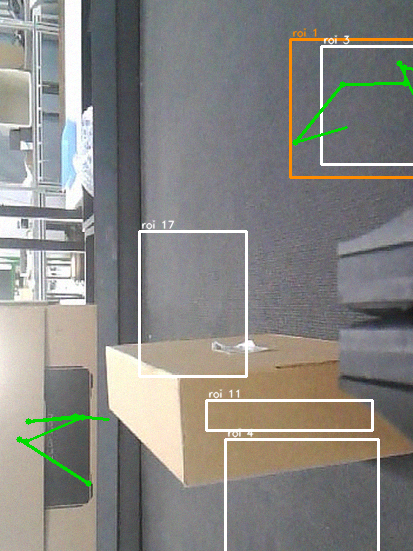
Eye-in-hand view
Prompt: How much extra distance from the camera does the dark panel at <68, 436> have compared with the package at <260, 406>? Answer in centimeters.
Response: 71.5

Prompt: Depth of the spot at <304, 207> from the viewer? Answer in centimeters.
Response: 47.8

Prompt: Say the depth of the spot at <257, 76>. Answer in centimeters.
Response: 57.2

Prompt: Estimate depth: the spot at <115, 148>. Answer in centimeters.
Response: 102.6

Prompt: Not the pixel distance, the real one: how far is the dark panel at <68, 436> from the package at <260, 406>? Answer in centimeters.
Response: 79.2

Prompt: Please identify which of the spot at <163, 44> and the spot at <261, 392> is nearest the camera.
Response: spot at <261, 392>

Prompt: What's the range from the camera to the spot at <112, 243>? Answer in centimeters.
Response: 101.6

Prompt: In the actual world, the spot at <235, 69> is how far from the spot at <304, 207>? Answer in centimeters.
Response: 21.8

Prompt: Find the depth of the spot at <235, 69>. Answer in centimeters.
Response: 62.3

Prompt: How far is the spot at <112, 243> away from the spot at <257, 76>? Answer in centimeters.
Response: 50.9

